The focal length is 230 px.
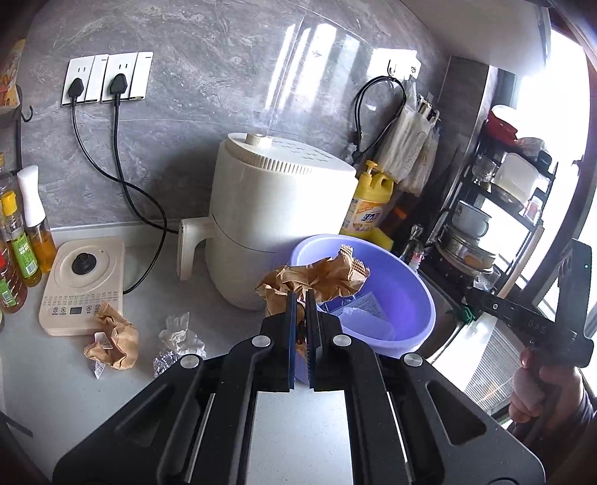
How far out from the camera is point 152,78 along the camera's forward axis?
0.26 m

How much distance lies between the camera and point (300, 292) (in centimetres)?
14.3

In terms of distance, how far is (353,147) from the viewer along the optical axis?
22.42 inches

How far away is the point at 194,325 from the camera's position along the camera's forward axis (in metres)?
0.32

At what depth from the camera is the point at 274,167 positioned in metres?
0.25

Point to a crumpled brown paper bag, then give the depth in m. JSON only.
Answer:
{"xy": [317, 278], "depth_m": 0.150}

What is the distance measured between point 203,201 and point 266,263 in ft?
0.81

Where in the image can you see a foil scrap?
[164, 362]

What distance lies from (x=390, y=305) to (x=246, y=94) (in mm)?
451

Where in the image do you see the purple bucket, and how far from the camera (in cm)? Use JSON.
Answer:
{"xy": [407, 299], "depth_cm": 29.8}

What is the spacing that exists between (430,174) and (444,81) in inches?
15.37

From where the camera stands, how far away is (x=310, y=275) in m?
0.15

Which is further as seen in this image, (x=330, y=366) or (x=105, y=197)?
(x=105, y=197)

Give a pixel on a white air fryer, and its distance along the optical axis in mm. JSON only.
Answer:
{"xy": [276, 224], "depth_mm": 285}

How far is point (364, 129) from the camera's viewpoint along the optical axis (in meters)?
0.55

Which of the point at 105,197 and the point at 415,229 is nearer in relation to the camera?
the point at 105,197

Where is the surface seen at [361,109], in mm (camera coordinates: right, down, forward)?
(163, -335, 508)

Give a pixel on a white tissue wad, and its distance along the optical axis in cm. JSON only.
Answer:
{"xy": [181, 336], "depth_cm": 27.3}

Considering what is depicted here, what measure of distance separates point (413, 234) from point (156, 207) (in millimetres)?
682

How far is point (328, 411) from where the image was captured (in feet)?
0.83

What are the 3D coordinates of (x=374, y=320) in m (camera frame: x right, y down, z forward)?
(0.108, 0.114, 0.297)

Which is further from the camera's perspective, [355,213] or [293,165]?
[355,213]
